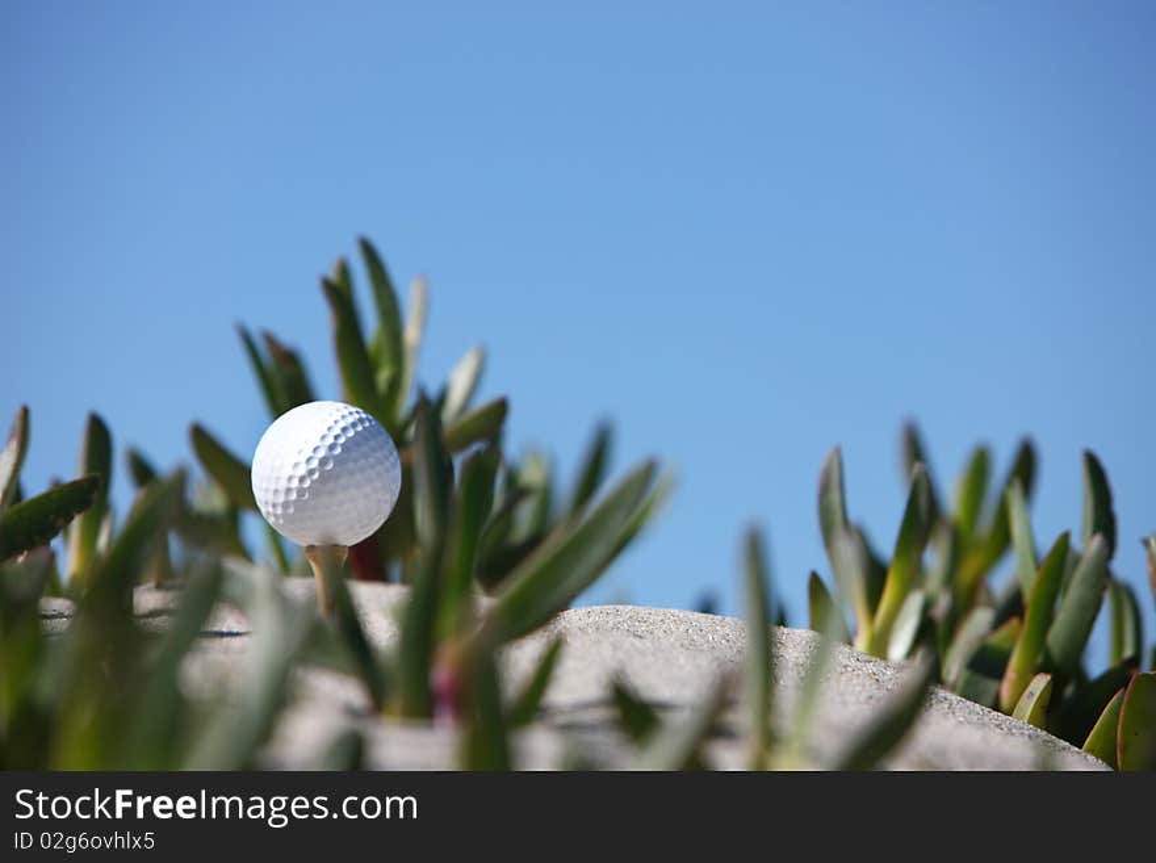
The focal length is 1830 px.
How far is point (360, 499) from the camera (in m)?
0.55
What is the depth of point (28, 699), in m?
0.38
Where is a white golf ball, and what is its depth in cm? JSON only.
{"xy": [326, 474], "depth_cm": 53.9}
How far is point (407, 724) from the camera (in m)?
0.40
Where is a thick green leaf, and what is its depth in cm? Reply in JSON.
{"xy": [758, 646], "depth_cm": 38.7}
